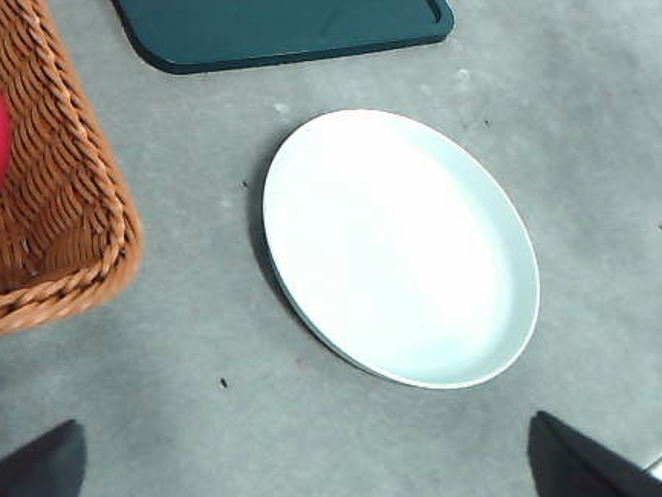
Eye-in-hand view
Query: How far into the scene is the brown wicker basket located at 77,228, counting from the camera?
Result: 29.8 cm
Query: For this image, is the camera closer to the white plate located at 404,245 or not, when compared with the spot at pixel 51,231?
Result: no
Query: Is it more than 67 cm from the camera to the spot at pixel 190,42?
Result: no
